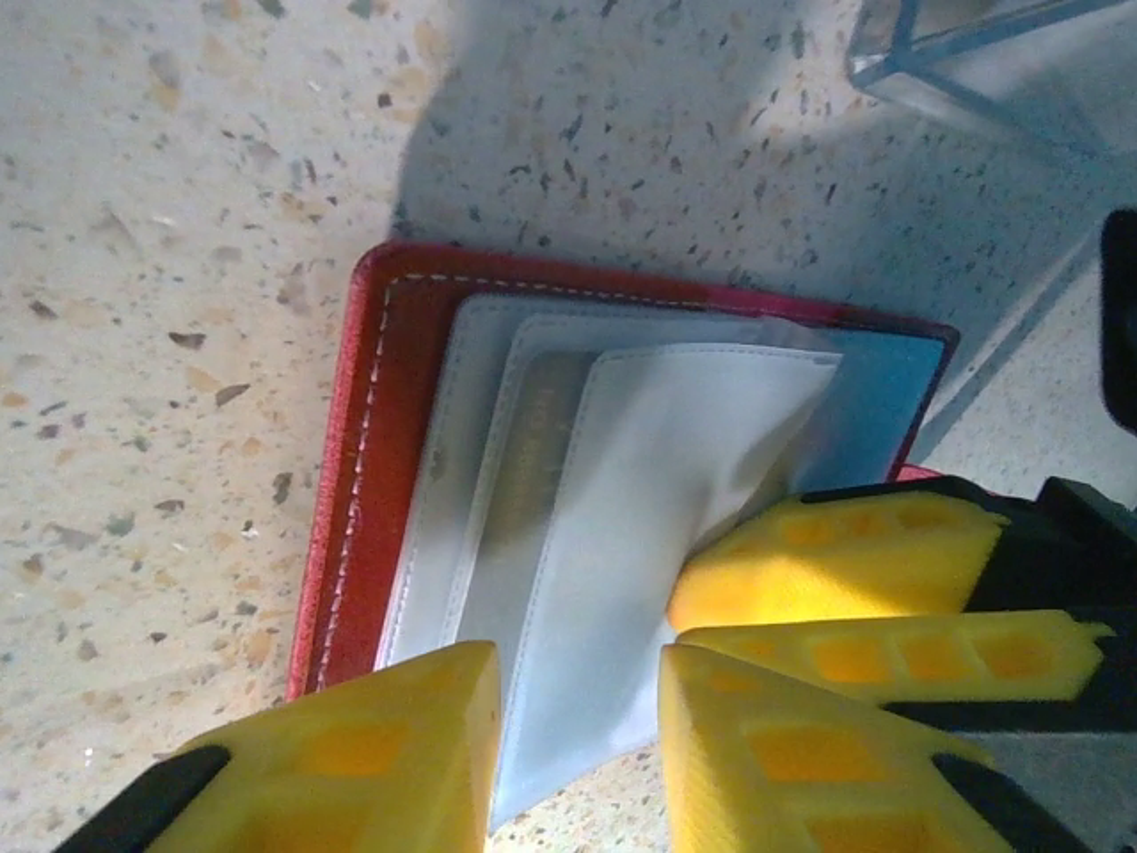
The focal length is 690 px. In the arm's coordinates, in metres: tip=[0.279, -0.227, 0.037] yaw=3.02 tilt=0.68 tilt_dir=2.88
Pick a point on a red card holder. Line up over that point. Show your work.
Red card holder: at (409, 285)
Going straight down, the gripper lands at: (496, 594)
Gap right in the image ≈ -0.006 m
Gap up in the image ≈ 0.051 m
Image right, in the arm's axes = (cos(yaw), sin(yaw)) = (cos(3.02), sin(3.02)) = (-0.993, 0.121)
Image up, in the arm's axes = (-sin(yaw), cos(yaw)) = (-0.121, -0.993)
Move = gap right × image right + gap up × image up = -0.006 × (-0.993, 0.121) + 0.051 × (-0.121, -0.993) = (0.000, -0.051) m
New position = tip + move = (0.279, -0.227) + (0.000, -0.051) = (0.279, -0.278) m
Length of the move = √(0.000² + (-0.051)²) = 0.051 m
Lined up to begin with (within 0.02 m)? 0.051 ≥ 0.02, so no
